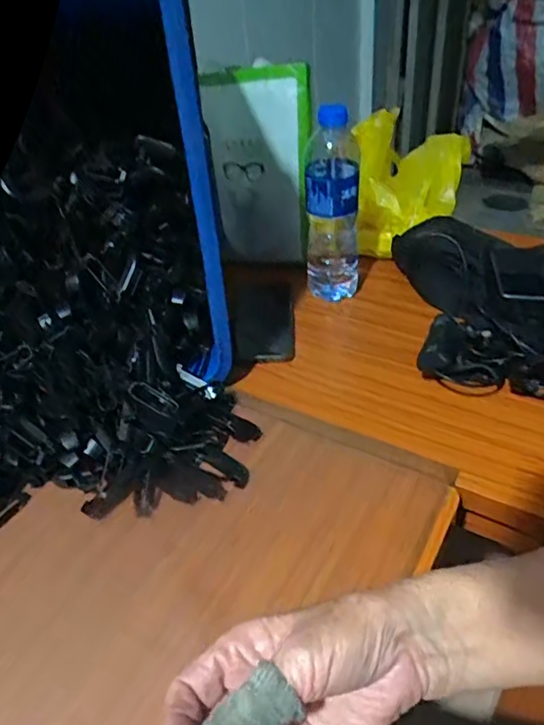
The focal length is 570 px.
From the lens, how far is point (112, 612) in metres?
0.442

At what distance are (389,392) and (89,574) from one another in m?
0.341

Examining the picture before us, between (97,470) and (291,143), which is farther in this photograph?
(291,143)

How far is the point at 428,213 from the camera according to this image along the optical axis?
87.1cm

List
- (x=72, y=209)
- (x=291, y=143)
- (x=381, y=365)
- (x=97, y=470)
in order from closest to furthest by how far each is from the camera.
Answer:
(x=97, y=470) → (x=72, y=209) → (x=381, y=365) → (x=291, y=143)

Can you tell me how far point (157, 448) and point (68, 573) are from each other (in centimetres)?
12.7

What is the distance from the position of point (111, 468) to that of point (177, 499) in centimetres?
6.8

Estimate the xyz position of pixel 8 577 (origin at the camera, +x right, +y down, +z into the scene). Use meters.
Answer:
(-0.213, 0.174, 0.462)

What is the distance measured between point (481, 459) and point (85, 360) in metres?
0.393

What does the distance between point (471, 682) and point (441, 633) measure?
29 millimetres

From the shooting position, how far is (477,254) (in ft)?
2.443

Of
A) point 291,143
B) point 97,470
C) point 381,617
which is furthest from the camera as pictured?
point 291,143

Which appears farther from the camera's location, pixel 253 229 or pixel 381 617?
pixel 253 229

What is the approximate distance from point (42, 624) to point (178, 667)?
0.377ft

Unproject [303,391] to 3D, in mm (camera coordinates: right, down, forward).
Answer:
(34, 31, 620)

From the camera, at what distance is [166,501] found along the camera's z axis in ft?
1.654

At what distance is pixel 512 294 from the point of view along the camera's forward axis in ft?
2.092

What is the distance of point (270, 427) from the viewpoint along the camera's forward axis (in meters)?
0.568

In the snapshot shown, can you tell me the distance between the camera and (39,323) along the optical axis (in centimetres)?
58.1

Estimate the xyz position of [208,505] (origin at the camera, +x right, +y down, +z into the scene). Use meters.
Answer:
(-0.055, 0.125, 0.501)

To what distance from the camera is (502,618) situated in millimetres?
288

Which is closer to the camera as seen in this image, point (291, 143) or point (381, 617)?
point (381, 617)

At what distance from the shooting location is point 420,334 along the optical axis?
27.04 inches
